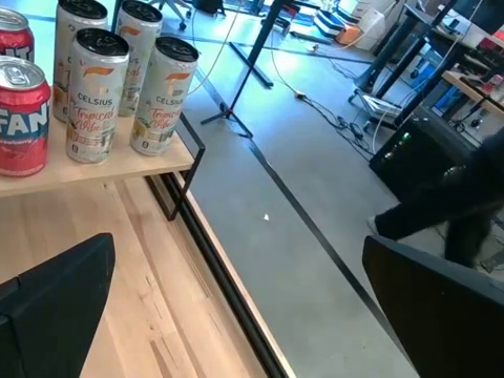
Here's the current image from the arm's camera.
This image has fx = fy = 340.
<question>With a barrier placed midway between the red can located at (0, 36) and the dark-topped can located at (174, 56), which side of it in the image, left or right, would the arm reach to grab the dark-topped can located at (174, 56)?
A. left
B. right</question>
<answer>B</answer>
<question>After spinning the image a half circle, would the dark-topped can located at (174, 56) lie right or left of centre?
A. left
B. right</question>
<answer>B</answer>
